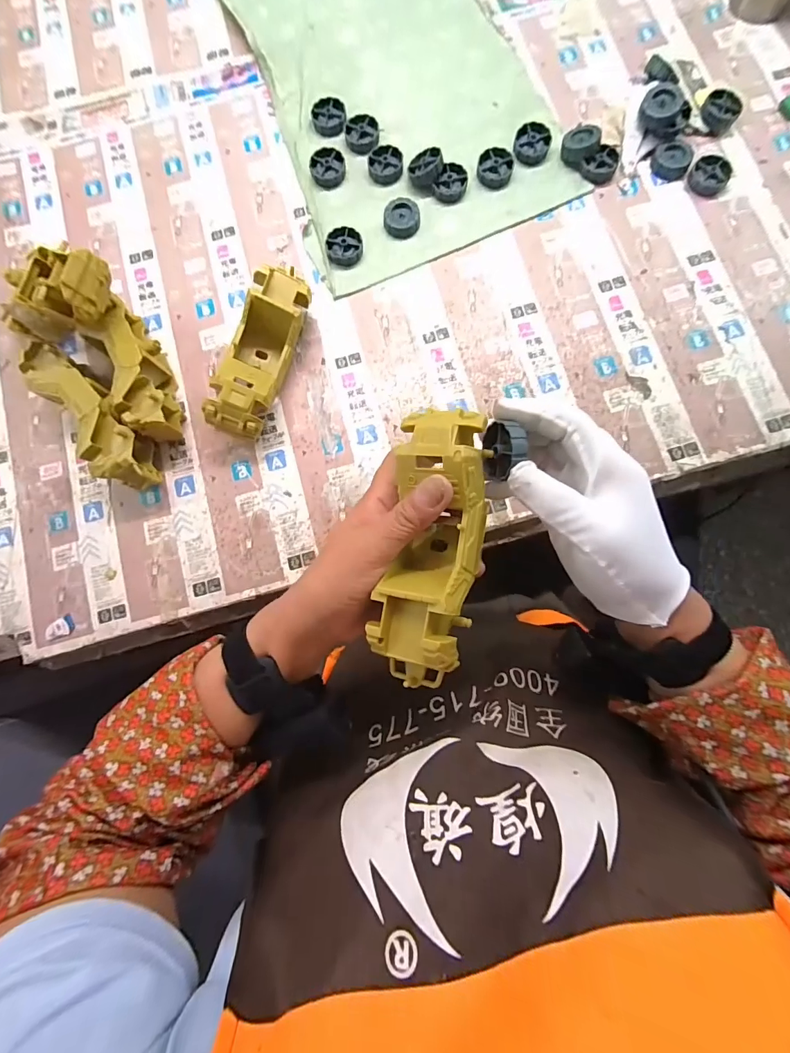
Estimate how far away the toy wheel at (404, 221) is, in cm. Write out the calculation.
Edge pixels: (401, 197), (401, 240)
Actual size ≈ 4.6 cm
Size in the image = 240 − 197 = 43 px
Focal length ≈ 410 px
Depth = focal length × actual size / size in the image = 410 × 4.6 / 43 = 43.9 cm
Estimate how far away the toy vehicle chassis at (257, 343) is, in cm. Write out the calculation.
Edge pixels: (292, 267), (223, 431)
Actual size ≈ 17.3 cm
Size in the image = √((292 − 223)² + (431 − 267)²) = 178 px
Depth = focal length × actual size / size in the image = 410 × 17.3 / 178 = 39.8 cm
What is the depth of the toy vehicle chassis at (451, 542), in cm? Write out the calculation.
Edge pixels: (456, 409), (410, 688)
Actual size ≈ 17.8 cm
Size in the image = √((456 − 410)² + (688 − 409)²) = 283 px
Depth = focal length × actual size / size in the image = 410 × 17.8 / 283 = 25.8 cm
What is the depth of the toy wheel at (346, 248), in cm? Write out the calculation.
Edge pixels: (344, 226), (344, 269)
Actual size ≈ 4.5 cm
Size in the image = 269 − 226 = 43 px
Depth = focal length × actual size / size in the image = 410 × 4.5 / 43 = 42.9 cm
